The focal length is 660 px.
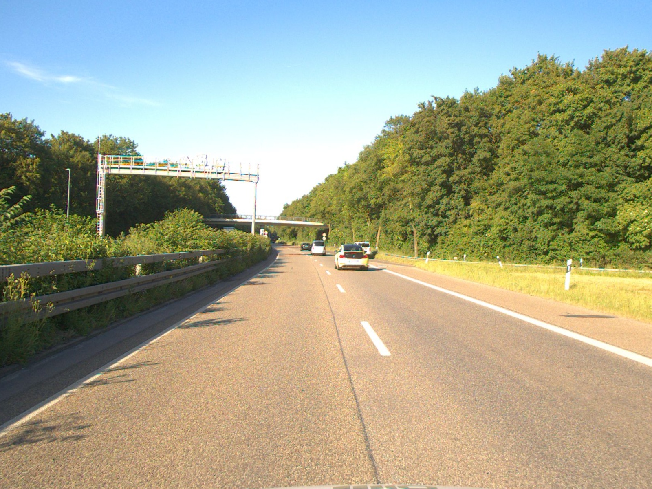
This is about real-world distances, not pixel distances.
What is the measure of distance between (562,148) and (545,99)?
9649 mm

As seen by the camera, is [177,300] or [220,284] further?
[220,284]

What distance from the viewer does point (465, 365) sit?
27.6ft

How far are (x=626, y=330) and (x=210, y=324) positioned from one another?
25.6ft

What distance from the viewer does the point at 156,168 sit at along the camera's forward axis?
69.6m

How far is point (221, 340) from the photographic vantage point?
1035 centimetres

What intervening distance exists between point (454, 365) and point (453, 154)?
54.7 meters

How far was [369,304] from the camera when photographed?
16.9 meters

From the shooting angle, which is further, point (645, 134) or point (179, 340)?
point (645, 134)

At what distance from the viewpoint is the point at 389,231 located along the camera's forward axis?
74793 mm

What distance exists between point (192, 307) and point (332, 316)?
12.2ft

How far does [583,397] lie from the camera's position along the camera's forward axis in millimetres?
6659

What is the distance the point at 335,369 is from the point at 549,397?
2.63m

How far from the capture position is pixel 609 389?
7.03 m

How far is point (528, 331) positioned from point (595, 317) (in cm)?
334

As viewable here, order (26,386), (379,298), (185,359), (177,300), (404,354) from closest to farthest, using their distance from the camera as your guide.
(26,386), (185,359), (404,354), (177,300), (379,298)

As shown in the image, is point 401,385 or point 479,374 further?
point 479,374

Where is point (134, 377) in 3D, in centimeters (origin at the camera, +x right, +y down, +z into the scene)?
(-216, 144, 753)

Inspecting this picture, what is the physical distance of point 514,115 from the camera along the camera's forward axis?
56904 mm

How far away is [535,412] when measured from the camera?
20.2 feet

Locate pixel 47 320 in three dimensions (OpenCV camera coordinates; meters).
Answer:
(-3.56, 0.92, 8.55)

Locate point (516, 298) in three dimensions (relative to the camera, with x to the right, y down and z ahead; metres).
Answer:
(5.59, 1.53, 19.18)

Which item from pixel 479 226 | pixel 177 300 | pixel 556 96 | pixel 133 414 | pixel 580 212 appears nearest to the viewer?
pixel 133 414
